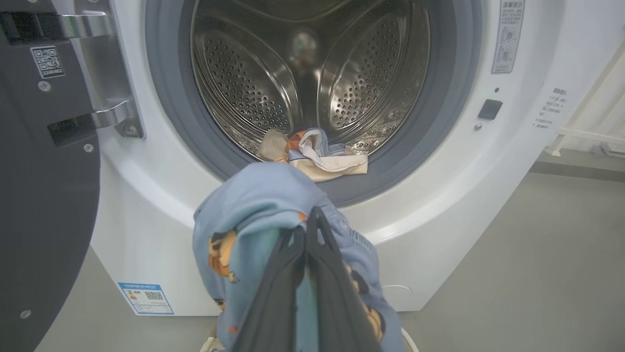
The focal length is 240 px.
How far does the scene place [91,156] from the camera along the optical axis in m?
0.202

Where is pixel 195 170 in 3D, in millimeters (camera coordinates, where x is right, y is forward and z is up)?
(-140, 289, -3)

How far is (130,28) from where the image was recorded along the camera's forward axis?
0.684 feet

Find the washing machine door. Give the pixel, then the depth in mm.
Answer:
(43, 196), 175 mm

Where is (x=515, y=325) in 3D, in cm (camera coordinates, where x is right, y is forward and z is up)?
(47.2, 52.7, -36.3)

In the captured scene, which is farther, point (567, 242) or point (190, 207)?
point (567, 242)

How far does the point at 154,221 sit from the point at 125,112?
0.140 metres

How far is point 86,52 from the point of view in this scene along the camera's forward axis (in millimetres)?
188

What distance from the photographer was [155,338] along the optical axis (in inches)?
16.14

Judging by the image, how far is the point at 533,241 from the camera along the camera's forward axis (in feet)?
2.560

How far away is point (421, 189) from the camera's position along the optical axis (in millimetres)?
332

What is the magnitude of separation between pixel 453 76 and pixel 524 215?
0.977 m

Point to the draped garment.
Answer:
[249,214]

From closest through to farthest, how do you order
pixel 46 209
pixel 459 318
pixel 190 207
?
pixel 46 209
pixel 190 207
pixel 459 318

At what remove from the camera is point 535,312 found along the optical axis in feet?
1.831

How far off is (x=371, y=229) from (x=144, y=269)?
13.24 inches

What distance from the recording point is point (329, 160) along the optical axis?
35.3 centimetres

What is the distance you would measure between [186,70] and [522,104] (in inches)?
14.73

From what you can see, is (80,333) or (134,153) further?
(80,333)
